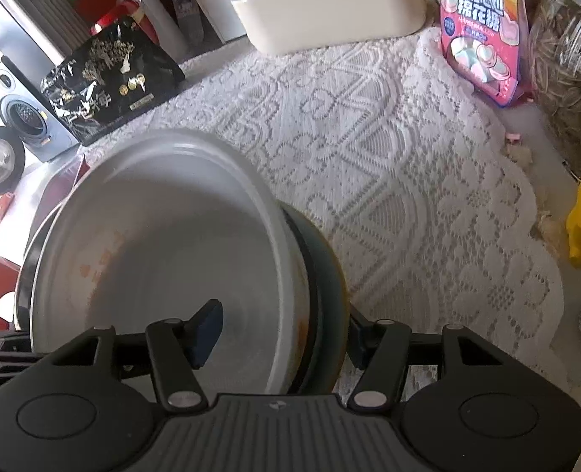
* **farthest of the white bowl at pixel column 172, row 252 and the point at column 293, row 195:** The point at column 293, row 195
* **the point at column 59, row 191 depth (from camera):** 0.429m
* **measured distance the white bowl at pixel column 172, row 252 to the point at column 81, row 208:** 0.053m
* **farther item, the point at column 374, row 466 vs the point at column 466, row 226:** The point at column 466, row 226
